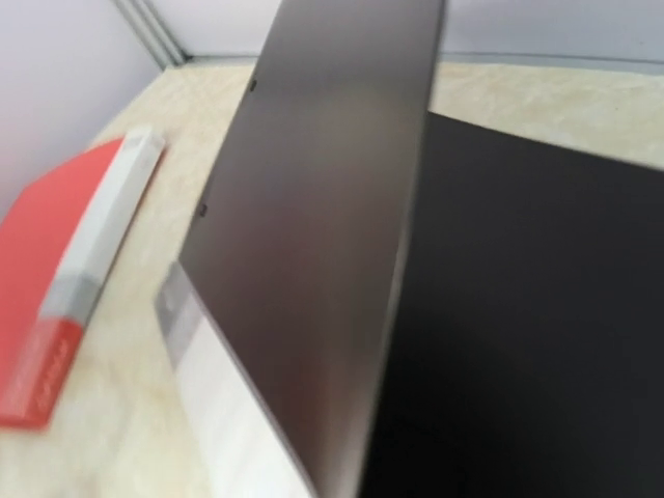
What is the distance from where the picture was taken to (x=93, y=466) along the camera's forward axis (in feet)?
1.001

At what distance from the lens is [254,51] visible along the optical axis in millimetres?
630

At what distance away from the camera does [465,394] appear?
24.4 centimetres

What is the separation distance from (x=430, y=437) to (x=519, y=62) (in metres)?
0.305

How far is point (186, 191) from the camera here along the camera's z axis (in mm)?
462

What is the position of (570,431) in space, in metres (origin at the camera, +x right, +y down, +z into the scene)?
(0.110, 0.080, 0.222)

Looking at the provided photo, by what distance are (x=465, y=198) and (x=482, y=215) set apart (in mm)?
16

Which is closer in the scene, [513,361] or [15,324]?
[513,361]

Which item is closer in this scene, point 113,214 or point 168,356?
point 168,356

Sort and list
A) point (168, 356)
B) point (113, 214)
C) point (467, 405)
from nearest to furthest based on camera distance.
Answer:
point (467, 405) → point (168, 356) → point (113, 214)

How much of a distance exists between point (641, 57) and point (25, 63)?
26.47 inches

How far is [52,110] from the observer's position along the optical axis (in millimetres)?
634

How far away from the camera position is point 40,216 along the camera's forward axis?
517 millimetres

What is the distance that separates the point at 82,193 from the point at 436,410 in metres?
0.417

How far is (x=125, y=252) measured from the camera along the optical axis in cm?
44.2

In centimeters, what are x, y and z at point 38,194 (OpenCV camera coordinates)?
(-33.5, -6.9, 56.1)

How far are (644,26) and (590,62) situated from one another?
4.8cm

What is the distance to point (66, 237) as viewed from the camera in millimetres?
459

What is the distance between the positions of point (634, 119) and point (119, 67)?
2.135 ft

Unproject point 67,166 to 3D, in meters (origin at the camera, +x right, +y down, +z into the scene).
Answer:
(-0.302, -0.101, 0.568)

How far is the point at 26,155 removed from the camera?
24.46 inches

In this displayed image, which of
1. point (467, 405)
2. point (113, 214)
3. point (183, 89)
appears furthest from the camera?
point (183, 89)

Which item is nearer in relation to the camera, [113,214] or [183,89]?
[113,214]
